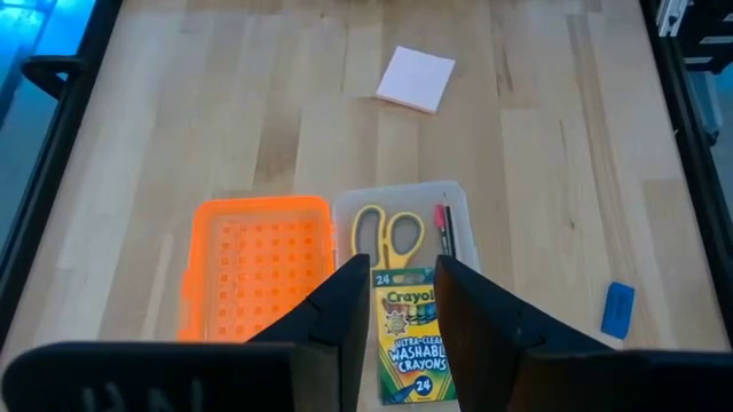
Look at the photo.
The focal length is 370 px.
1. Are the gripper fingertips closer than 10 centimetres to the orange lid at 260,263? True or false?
False
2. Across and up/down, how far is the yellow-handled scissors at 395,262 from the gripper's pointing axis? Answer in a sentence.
The in-plane displacement from the gripper axis to the yellow-handled scissors at 395,262 amounts to 1.4 centimetres to the right and 11.9 centimetres down.
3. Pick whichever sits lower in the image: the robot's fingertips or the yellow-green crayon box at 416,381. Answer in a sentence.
In the image, the yellow-green crayon box at 416,381 appears lower than the robot's fingertips.
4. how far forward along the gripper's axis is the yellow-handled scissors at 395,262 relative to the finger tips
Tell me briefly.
About 23.1 centimetres.
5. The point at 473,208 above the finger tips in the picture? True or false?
True.
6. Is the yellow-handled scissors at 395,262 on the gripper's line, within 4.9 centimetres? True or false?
False
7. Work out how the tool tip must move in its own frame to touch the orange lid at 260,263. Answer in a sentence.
Using the gripper's own axes, the move from the fingertips to the orange lid at 260,263 is 12.3 centimetres to the left, 12.6 centimetres down and 24.0 centimetres forward.
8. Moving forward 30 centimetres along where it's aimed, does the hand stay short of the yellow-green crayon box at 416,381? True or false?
False
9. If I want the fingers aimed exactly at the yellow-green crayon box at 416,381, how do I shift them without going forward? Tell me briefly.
Roughly 2.8 centimetres to the right and 18.4 centimetres down.
